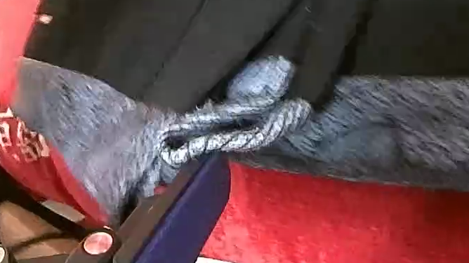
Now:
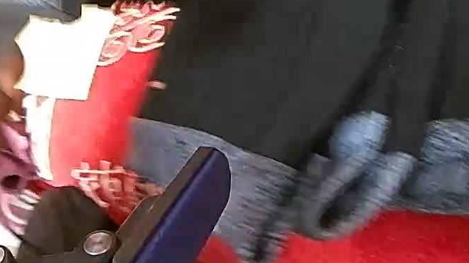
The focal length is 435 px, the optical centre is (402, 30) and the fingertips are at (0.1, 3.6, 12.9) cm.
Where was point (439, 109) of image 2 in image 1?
[352, 59]
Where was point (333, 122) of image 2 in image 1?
[234, 69]
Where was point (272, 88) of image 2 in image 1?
[164, 28]
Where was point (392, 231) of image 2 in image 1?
[296, 196]
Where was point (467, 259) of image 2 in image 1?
[381, 232]
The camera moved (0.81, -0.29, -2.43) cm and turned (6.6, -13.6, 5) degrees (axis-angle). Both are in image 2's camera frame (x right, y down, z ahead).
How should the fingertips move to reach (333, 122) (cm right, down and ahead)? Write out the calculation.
Match in image 1: (234, 69)
Lens distortion: too large to triangulate
Estimated depth: about 16.6 cm
Right of the camera = (x - centre x) * depth / focal length = (333 - 402) * 16.6 / 435 = -2.6 cm
Down from the camera = (y - centre y) * depth / focal length = (122 - 30) * 16.6 / 435 = 3.5 cm
From the fingertips = (right, down, depth) - fingertips = (-2.6, 3.5, 16.6) - (0.1, 3.6, 12.9) = (-2.7, -0.1, 3.7) cm
Between the fingers? no
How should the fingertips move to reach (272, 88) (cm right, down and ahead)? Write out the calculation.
Match in image 1: (164, 28)
Lens distortion: too large to triangulate
Estimated depth: about 19.0 cm
Right of the camera: about -5.9 cm
Down from the camera: about 2.6 cm
From the fingertips = (right, down, depth) - fingertips = (-5.9, 2.6, 19.0) - (0.1, 3.6, 12.9) = (-6.0, -1.0, 6.1) cm
Between the fingers? no
